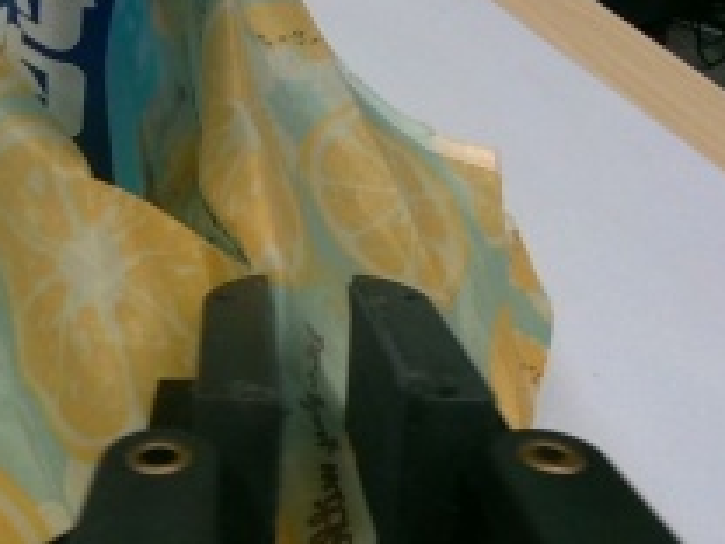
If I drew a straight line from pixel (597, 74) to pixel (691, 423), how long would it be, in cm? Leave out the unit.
22
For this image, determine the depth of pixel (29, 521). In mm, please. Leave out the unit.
113
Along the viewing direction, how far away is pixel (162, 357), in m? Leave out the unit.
0.10
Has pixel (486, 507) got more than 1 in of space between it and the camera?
Yes
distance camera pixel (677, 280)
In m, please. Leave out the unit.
0.32
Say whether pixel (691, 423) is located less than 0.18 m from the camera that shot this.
No
